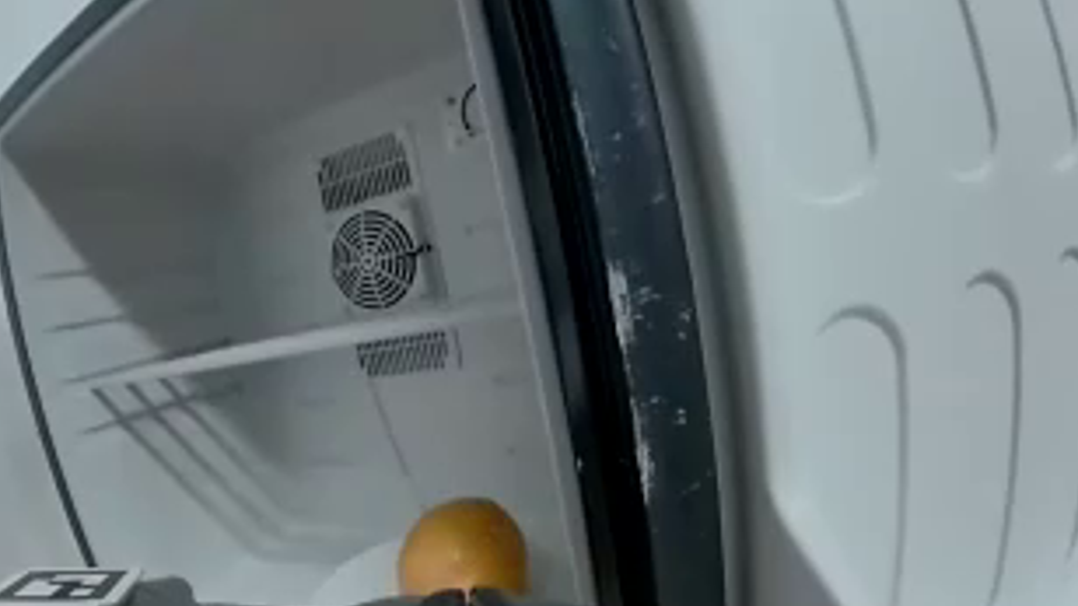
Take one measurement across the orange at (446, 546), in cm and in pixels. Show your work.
Actual span ≈ 6.6 cm
Edges: (400, 546), (526, 546)
Span in pixels = 526 - 400 = 126 px
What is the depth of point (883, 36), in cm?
12.0
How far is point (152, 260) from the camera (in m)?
0.390
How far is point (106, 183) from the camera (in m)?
0.354
